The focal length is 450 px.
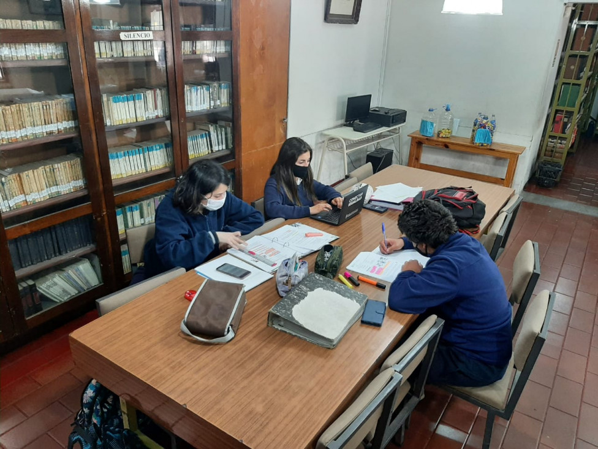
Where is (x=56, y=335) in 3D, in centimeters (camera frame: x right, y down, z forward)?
(-150, 69, 278)

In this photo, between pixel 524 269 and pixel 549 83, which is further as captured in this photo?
pixel 549 83

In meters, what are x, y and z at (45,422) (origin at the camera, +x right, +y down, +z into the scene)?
(-1.21, 0.95, 2.14)

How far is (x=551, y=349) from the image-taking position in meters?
2.77

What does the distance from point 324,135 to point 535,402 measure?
338 cm

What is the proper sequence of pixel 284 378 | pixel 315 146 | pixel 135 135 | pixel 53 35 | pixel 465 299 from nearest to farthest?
pixel 284 378 < pixel 465 299 < pixel 53 35 < pixel 135 135 < pixel 315 146

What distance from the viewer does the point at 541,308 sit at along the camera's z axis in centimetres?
171

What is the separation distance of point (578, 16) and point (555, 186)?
82.5 inches

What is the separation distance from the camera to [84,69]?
2512mm

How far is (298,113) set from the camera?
14.9 ft

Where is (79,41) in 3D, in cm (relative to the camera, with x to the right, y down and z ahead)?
(-120, -100, 246)

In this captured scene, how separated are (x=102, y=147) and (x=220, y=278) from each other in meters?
1.35

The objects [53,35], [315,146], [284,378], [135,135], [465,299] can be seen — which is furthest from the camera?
[315,146]

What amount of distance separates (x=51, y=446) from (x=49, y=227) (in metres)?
1.25

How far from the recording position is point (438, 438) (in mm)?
2131

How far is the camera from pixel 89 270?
9.71ft

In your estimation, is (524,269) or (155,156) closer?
(524,269)

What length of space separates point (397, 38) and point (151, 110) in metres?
3.71

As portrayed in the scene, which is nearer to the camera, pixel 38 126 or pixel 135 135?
pixel 38 126

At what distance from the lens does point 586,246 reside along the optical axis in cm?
420

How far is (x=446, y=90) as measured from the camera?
546cm

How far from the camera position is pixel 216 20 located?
342 centimetres

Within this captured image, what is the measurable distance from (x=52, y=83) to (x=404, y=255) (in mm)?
2186
